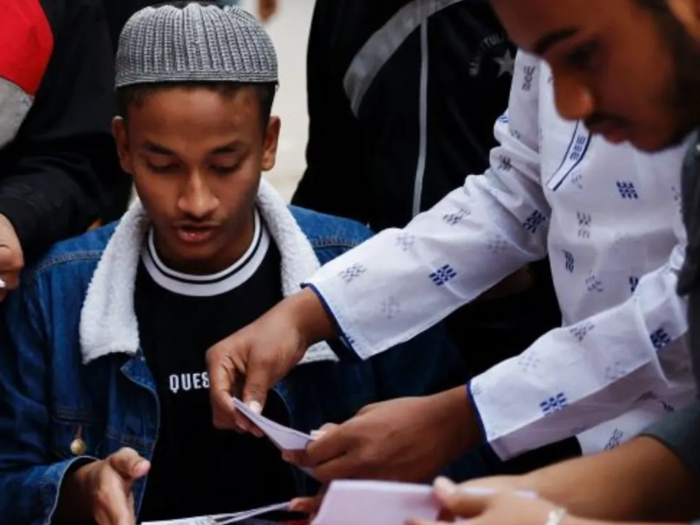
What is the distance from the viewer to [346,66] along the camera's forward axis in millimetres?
3197

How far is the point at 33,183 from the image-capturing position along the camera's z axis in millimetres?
2876

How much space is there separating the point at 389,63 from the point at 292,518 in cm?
92

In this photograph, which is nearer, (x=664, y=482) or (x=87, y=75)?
(x=664, y=482)

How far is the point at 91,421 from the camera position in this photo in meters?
2.73

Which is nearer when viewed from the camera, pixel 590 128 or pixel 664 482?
pixel 590 128

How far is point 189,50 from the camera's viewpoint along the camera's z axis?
2779 millimetres

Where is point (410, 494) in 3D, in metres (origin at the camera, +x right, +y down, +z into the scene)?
(0.06, 0.23, 1.83)

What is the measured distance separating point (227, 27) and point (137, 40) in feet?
0.47

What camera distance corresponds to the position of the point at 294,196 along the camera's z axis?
3.46 metres

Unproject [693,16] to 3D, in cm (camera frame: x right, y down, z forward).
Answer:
(30, -22, 163)

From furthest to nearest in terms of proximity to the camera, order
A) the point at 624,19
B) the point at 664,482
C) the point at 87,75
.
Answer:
1. the point at 87,75
2. the point at 664,482
3. the point at 624,19

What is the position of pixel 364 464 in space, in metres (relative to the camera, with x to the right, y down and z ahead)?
(0.02, 0.27, 2.41)

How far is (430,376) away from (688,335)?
35.5 inches

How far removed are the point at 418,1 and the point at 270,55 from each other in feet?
1.06

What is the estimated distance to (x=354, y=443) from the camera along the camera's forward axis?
2408mm

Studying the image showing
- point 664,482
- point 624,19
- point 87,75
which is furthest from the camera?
point 87,75

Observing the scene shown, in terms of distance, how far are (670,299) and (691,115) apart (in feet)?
2.01

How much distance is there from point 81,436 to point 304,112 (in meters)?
8.08

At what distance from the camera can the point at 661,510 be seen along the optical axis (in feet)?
6.68

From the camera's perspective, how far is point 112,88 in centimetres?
302

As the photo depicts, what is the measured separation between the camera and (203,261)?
9.33 feet
